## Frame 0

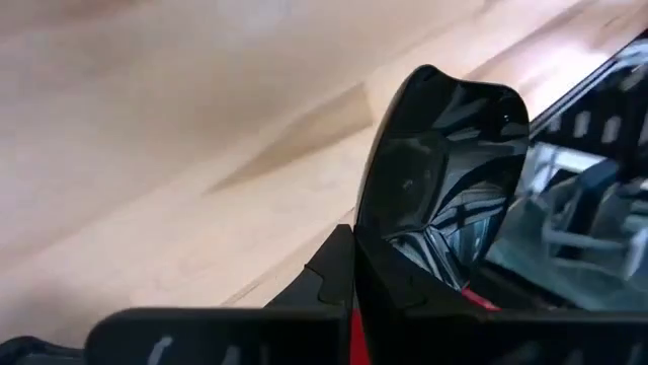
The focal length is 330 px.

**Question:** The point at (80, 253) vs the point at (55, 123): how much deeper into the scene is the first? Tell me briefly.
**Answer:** My estimate is 23mm.

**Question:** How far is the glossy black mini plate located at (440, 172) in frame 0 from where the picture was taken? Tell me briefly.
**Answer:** Close to 133mm.

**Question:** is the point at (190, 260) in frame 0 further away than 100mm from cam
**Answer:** yes

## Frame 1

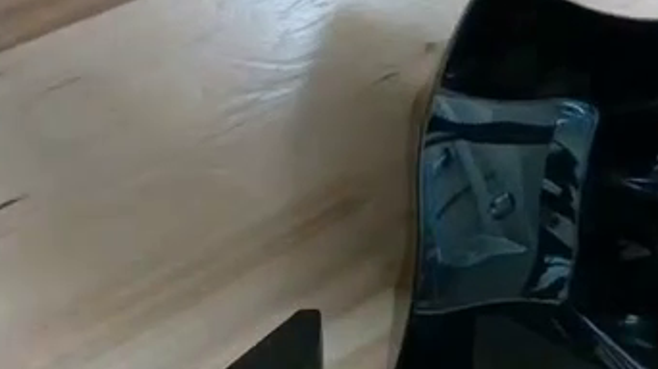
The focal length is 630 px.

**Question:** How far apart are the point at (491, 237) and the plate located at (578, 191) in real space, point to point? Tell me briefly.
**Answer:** Around 25mm.

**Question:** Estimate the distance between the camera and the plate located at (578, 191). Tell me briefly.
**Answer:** Maybe 147mm.

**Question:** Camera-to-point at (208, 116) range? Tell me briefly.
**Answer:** 127mm or so.

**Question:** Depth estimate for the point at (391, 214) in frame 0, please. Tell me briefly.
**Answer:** 126mm.

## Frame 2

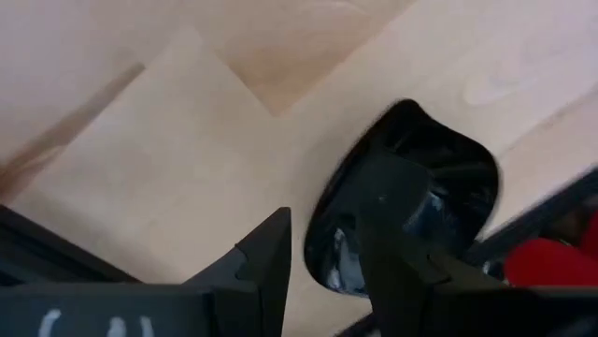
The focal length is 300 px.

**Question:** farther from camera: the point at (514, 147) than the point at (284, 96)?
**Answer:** yes

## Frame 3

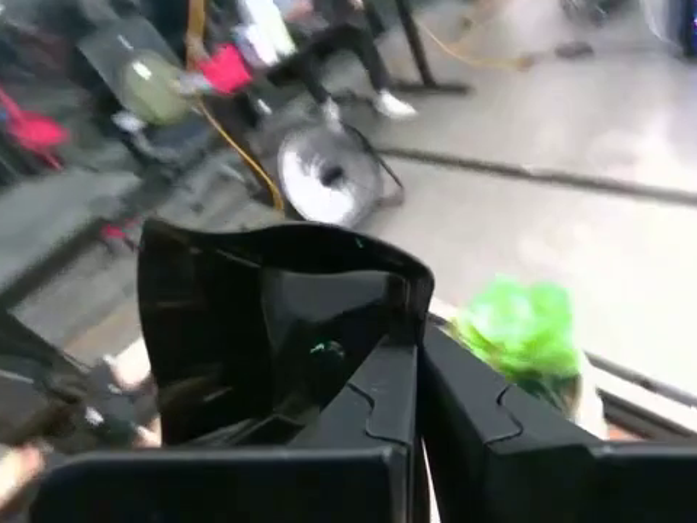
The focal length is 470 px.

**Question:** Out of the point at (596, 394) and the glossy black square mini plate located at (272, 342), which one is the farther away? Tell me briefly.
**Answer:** Looks like the point at (596, 394).

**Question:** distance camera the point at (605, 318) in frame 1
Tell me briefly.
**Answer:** Maybe 145mm.

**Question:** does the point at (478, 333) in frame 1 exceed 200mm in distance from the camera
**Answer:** no

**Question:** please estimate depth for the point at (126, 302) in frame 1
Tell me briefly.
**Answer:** Around 127mm.

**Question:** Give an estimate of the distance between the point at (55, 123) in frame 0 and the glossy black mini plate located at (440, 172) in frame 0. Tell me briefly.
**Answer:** About 160mm.

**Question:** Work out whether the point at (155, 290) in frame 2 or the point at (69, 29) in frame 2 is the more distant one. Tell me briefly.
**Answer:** I think the point at (69, 29) in frame 2.

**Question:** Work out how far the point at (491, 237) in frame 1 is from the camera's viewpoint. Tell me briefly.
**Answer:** Approximately 141mm.

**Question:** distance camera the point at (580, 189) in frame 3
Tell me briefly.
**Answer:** Close to 1893mm.

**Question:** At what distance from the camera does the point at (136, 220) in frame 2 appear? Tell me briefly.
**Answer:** That's 142mm.

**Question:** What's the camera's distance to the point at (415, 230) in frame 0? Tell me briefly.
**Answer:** Its depth is about 133mm.

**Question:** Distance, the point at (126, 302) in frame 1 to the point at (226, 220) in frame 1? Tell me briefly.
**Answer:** Around 26mm, point to point.

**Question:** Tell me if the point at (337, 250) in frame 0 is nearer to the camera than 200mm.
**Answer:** yes

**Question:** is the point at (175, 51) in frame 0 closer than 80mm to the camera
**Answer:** no

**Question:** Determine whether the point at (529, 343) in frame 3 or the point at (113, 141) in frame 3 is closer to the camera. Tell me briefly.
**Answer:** I'd say the point at (529, 343) in frame 3.

